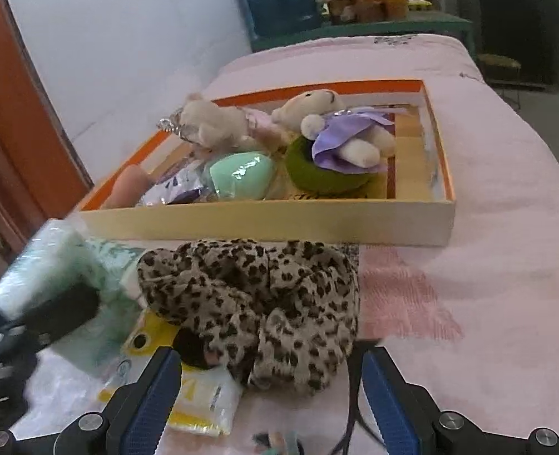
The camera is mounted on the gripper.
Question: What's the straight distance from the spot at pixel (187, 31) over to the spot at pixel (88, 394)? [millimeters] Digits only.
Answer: 774

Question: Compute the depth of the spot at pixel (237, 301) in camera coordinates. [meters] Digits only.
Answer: 0.154

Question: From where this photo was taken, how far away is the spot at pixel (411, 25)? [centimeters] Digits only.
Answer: 98.7

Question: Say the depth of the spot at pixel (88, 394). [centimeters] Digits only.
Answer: 16.2

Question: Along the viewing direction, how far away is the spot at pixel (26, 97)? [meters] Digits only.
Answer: 0.301

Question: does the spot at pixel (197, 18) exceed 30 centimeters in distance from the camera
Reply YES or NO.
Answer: YES

